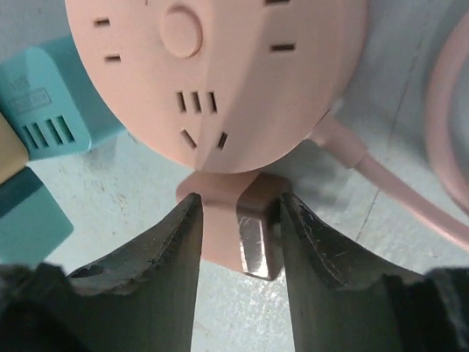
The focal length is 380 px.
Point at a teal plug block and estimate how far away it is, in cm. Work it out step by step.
Location: (38, 87)
Edges: (21, 52), (78, 153)
Size in pixels = √((78 − 21)² + (153 − 52)²) = 116 px
Real size ≈ 4.8 cm
Distance from the camera = focal length × real size ÷ size in pixels = 380 × 4.8 ÷ 116 = 15.7 cm
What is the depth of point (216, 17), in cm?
10.8
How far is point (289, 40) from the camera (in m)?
0.102
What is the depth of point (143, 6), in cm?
11.8
